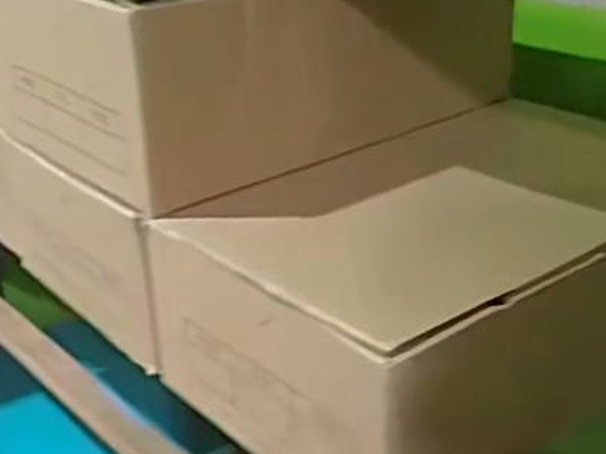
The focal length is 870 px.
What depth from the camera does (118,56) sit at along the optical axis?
17.72 inches

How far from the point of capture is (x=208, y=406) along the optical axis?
492 mm

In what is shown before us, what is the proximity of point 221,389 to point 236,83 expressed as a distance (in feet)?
0.560

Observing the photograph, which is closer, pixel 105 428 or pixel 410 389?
pixel 410 389

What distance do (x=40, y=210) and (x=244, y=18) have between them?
0.223 meters

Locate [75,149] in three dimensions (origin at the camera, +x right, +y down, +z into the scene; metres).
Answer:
(-0.138, -0.047, 0.530)

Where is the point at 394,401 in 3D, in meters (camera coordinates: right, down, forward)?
(0.039, 0.074, 0.363)

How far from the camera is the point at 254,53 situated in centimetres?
49.1

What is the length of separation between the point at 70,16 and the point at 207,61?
0.079 meters

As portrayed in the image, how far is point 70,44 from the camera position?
1.607 ft

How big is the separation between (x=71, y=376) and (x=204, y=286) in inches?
17.71

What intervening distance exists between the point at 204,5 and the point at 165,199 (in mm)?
104

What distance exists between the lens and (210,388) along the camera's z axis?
483 millimetres

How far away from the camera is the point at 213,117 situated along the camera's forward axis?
48.7 centimetres

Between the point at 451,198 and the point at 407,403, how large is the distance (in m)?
0.188

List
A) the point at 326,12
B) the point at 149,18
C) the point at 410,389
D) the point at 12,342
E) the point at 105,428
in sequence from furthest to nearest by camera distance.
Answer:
the point at 12,342 > the point at 105,428 > the point at 326,12 > the point at 149,18 > the point at 410,389

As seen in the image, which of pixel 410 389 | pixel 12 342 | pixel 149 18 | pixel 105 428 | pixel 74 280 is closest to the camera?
pixel 410 389

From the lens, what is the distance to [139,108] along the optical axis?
456 mm

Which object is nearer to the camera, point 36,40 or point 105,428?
point 36,40

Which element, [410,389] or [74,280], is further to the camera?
[74,280]

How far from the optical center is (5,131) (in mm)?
617

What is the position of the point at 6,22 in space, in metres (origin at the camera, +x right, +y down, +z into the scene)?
(-0.186, -0.127, 0.552)

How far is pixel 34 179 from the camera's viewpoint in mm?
604
